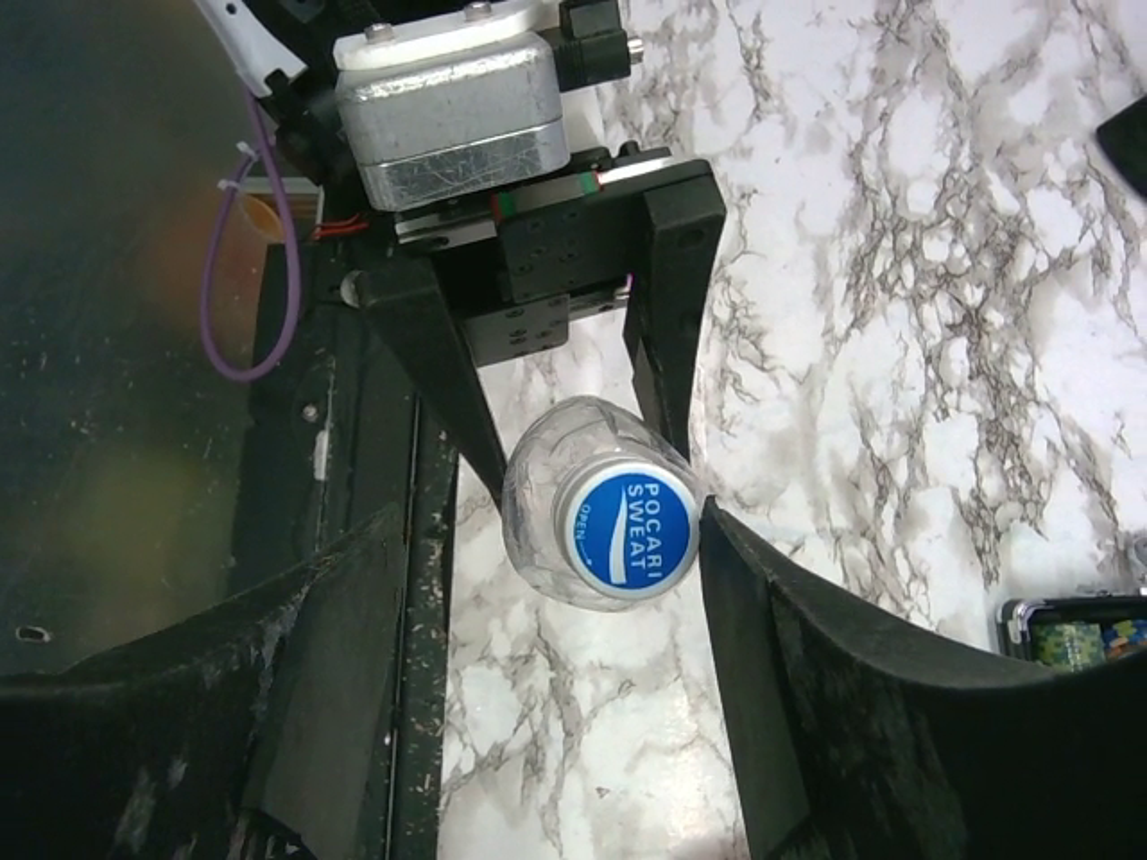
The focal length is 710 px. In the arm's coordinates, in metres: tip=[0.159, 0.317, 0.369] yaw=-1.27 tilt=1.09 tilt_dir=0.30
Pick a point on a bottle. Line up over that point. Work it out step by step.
Bottle: pixel (603, 500)
Spot straight below the gripper: (549, 526)
Offset right in the image ≈ 0.011 m
Offset up in the image ≈ 0.005 m
Image right, in the arm's axes = (cos(yaw), sin(yaw)) = (cos(-1.27), sin(-1.27)) = (0.296, -0.955)
Image up, in the arm's axes = (-sin(yaw), cos(yaw)) = (0.955, 0.296)
Move = offset right × image right + offset up × image up = 0.011 × (0.296, -0.955) + 0.005 × (0.955, 0.296) = (0.008, -0.009) m
Goal = tip + move = (0.159, 0.317) + (0.008, -0.009) = (0.167, 0.308) m
Distance to move = √(0.008² + (-0.009)²) = 0.012 m
Lined up to begin with (within 0.02 m)? 0.012 < 0.02, so yes
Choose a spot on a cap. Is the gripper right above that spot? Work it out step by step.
Cap: pixel (628, 529)
Spot straight below the gripper: (549, 526)
Offset right in the image ≈ 0.016 m
Offset up in the image ≈ -0.001 m
Image right, in the arm's axes = (cos(yaw), sin(yaw)) = (cos(-1.27), sin(-1.27)) = (0.296, -0.955)
Image up, in the arm's axes = (-sin(yaw), cos(yaw)) = (0.955, 0.296)
Move = offset right × image right + offset up × image up = 0.016 × (0.296, -0.955) + (-0.001) × (0.955, 0.296) = (0.004, -0.016) m
Goal = tip + move = (0.159, 0.317) + (0.004, -0.016) = (0.163, 0.301) m
Distance to move = √(0.004² + (-0.016)²) = 0.016 m
Lined up (within 0.02 m)? 0.016 < 0.02, so yes
